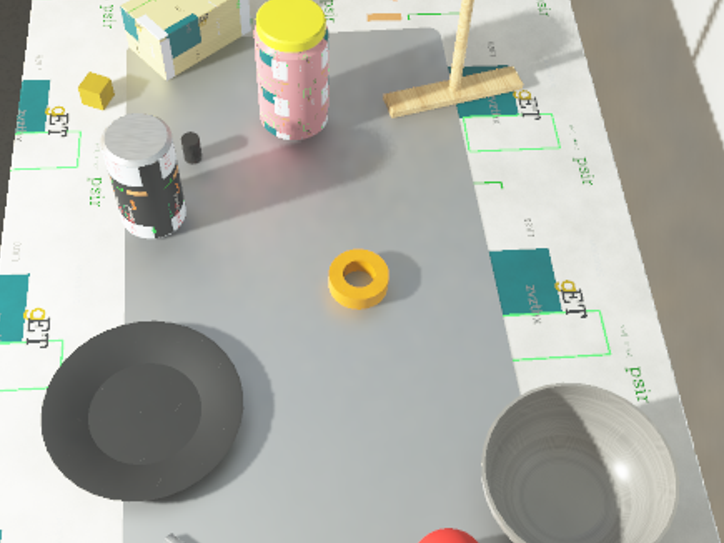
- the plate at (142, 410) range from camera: 919 millimeters.
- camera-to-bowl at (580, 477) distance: 897 millimeters.
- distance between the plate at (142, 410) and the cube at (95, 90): 384 millimeters.
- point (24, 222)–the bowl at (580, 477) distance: 608 millimeters.
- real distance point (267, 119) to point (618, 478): 524 millimeters.
